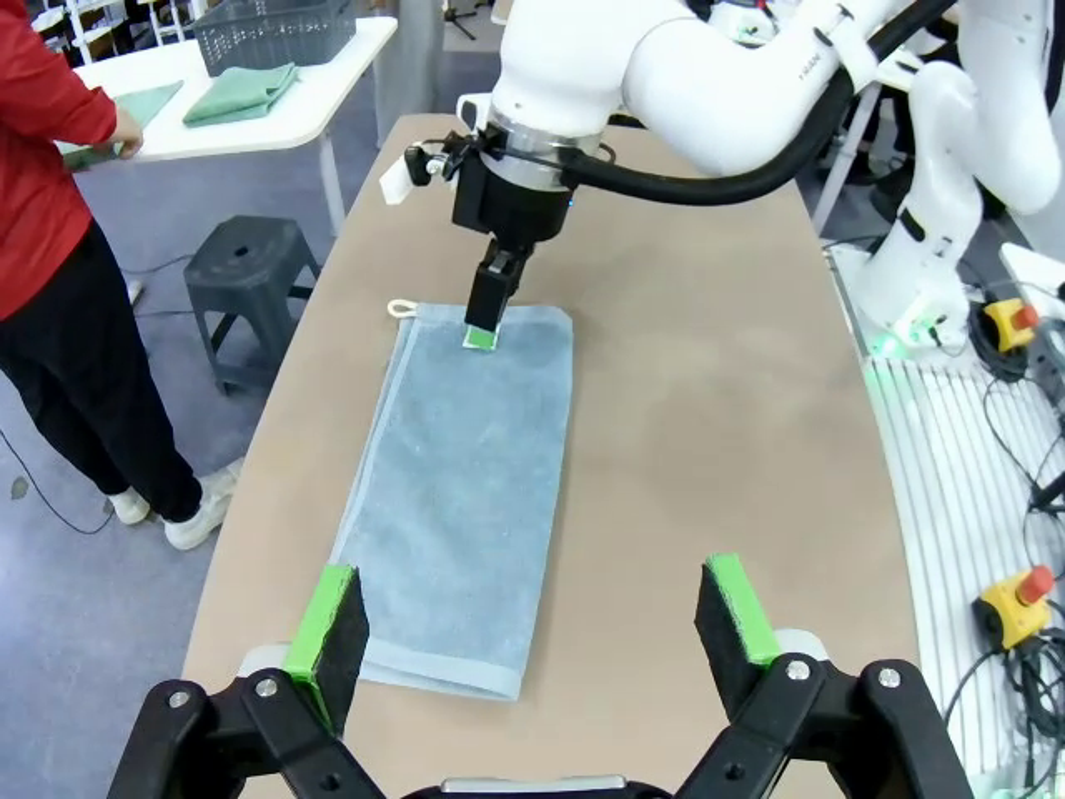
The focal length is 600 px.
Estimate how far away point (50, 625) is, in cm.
116.8
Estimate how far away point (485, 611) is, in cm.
43.5
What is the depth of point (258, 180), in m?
2.210
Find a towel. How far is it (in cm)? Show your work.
Location: (445, 528)
Opposite edges: (357, 476), (554, 509)
Apparent span = √((554 − 357)² + (509 − 476)²) = 200 px
Physical span ≈ 16.7 cm
Depth = focal length × physical span / apparent span = 600 × 16.7 / 200 = 50.1 cm
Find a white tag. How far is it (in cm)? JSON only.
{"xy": [396, 183], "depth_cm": 46.5}
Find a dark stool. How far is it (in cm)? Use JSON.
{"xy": [250, 262], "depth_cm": 130.5}
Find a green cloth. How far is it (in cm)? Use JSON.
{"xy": [242, 92], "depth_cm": 84.1}
